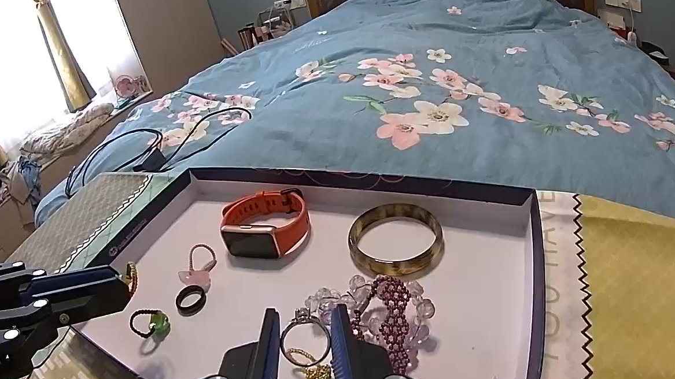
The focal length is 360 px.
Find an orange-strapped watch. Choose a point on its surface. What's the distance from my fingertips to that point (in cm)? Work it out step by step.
Where the fingertips would meet: pixel (305, 330), depth ≈ 12.9 cm
Orange-strapped watch: pixel (257, 240), depth ≈ 23.8 cm
Forward = object depth − fingertip depth = 23.8 − 12.9 = 10.9 cm
Right of the fingertips ≈ -3.1 cm
Down from the fingertips ≈ -3.1 cm
Distance = √(forward² + right² + down²) = √(10.9² + (-3.1)² + (-3.1)²) = 11.7 cm
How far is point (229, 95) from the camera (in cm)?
99.1
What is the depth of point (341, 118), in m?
0.508
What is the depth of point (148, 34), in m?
2.055
